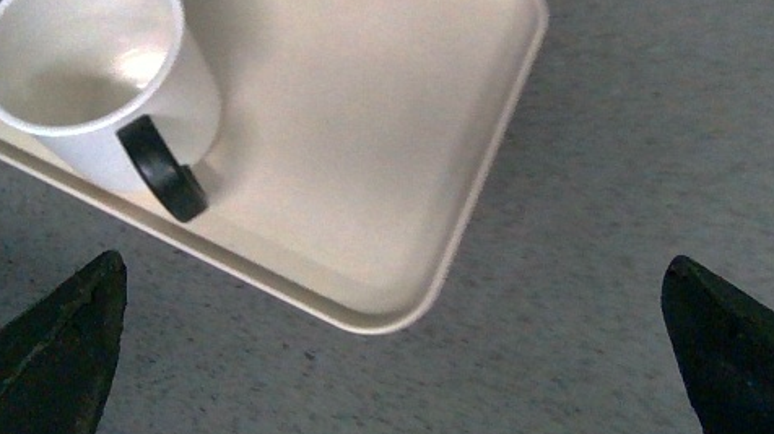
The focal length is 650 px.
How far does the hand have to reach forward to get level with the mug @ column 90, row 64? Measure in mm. 251
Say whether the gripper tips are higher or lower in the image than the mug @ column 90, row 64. lower
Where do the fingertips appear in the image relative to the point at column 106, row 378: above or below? above
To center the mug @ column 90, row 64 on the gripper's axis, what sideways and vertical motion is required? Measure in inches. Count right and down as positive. -5.8, 3.1
